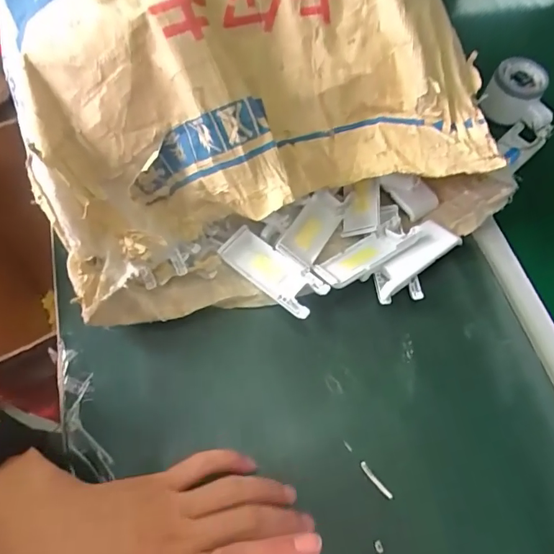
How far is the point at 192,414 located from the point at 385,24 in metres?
0.362

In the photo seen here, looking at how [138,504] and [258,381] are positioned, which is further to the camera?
[258,381]

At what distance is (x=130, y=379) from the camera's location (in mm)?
391

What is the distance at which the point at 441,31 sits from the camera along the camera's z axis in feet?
1.251

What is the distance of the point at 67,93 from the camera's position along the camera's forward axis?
0.361m

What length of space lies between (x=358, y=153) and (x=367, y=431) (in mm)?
244

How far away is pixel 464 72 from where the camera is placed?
1.289 feet

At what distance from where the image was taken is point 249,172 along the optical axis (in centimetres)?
37.2

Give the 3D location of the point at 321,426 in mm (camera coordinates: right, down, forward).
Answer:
(37, 124, 375)

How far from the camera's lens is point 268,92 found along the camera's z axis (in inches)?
15.02

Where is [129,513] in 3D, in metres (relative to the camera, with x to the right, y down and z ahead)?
(-0.090, 0.145, 0.278)

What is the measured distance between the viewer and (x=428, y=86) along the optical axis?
14.52 inches

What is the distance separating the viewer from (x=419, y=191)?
466 millimetres

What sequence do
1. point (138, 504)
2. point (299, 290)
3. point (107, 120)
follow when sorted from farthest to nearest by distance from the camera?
point (299, 290), point (107, 120), point (138, 504)

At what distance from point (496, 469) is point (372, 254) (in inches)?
8.00

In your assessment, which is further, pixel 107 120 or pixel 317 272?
pixel 317 272

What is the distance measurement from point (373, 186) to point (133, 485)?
337 millimetres

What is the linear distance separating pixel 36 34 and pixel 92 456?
0.336 m

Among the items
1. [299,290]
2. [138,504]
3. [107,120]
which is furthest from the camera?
[299,290]

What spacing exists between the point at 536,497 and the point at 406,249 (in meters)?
0.225

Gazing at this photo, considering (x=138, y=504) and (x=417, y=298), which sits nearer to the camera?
(x=138, y=504)

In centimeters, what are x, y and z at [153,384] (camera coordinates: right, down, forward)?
(-10.6, 9.2, 39.1)

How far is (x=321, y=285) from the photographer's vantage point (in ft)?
1.347
